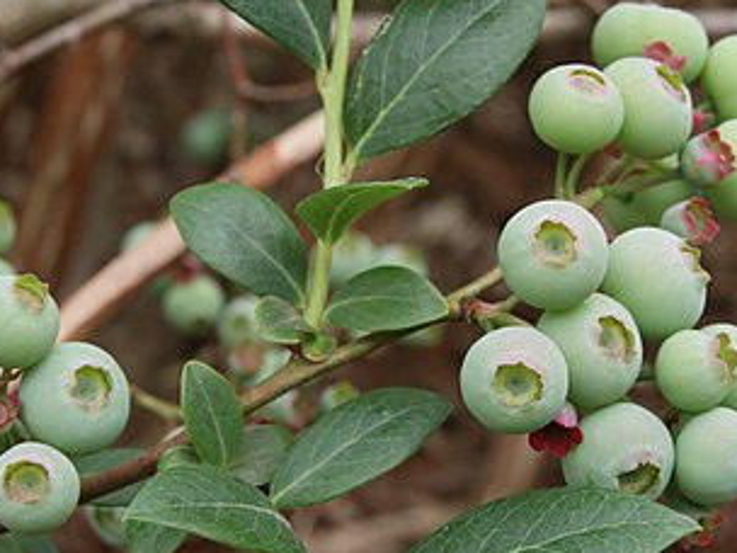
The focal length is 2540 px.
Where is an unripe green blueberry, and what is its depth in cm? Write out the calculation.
Location: (650, 37)
Opposite edges: (595, 27), (709, 47)
Apparent size = √((709 − 595)² + (47 − 27)²) = 116 px
Physical size ≈ 1.4 cm
Depth = focal length × physical size ÷ apparent size = 2540 × 1.4 ÷ 116 = 30.7 cm
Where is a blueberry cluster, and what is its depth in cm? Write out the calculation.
Location: (646, 268)
Opposite edges: (612, 486), (675, 10)
Apparent size = √((675 − 612)² + (486 − 10)²) = 480 px
Physical size ≈ 5.3 cm
Depth = focal length × physical size ÷ apparent size = 2540 × 5.3 ÷ 480 = 28.0 cm
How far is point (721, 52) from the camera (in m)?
0.306
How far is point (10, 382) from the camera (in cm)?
28.1
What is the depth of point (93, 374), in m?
0.274
